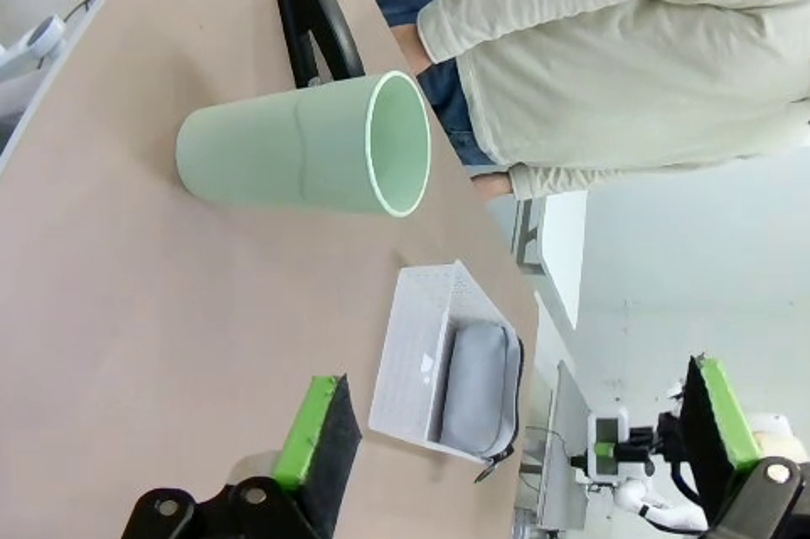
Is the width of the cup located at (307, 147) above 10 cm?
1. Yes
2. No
2.

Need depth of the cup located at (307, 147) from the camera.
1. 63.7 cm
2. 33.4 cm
2.

